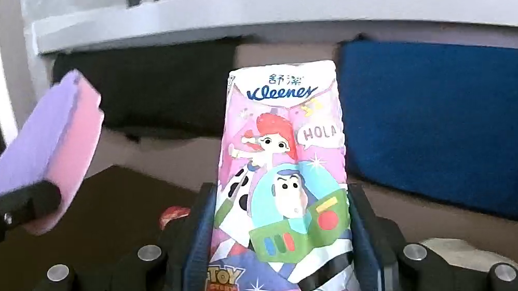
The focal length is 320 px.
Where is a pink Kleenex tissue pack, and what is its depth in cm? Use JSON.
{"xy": [280, 247], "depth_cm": 9.5}
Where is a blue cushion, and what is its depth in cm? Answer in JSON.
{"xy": [505, 132], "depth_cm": 30.2}
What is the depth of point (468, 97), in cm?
31.5
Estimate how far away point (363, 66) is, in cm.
36.7
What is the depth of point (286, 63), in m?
0.421
